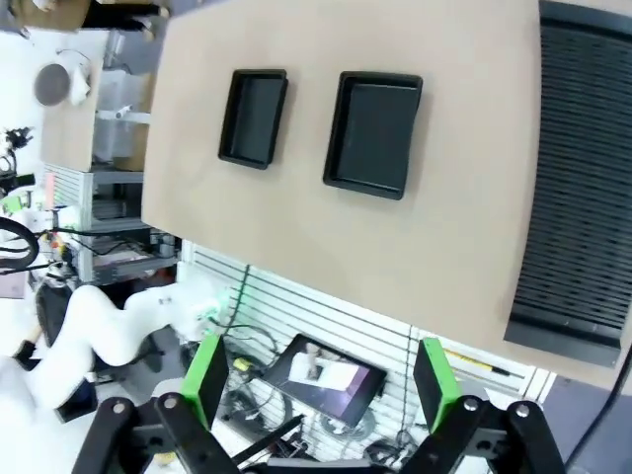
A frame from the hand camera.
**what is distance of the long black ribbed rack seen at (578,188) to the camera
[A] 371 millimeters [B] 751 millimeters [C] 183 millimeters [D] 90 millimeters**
A

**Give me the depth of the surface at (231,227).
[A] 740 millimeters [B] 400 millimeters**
A

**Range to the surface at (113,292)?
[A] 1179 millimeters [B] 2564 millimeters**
B

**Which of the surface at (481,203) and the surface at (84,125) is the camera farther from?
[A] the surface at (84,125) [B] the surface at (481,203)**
A

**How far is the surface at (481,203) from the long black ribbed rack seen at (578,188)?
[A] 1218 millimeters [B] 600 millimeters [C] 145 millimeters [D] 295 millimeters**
C

